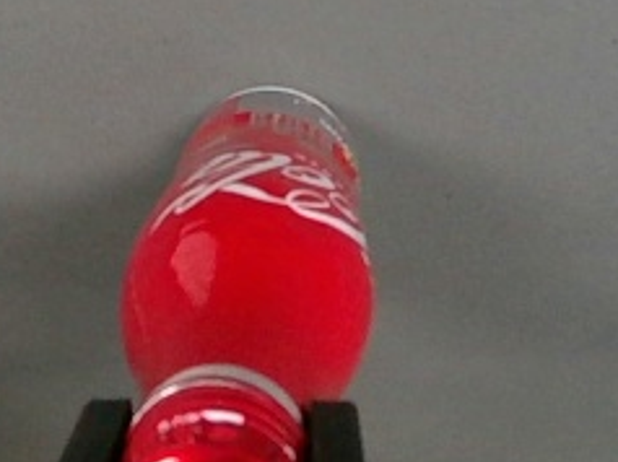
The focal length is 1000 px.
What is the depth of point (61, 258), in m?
0.318
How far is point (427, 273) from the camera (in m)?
0.317
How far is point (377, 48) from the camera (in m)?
0.303
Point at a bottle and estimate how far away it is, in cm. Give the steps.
Pixel: (247, 276)
Edges: (125, 348), (359, 359)
Size in pixels = √((359 - 125)² + (359 - 348)²) = 234 px
Actual size ≈ 4.4 cm
Depth = focal length · actual size / size in pixels = 1000 · 4.4 / 234 = 18.8 cm
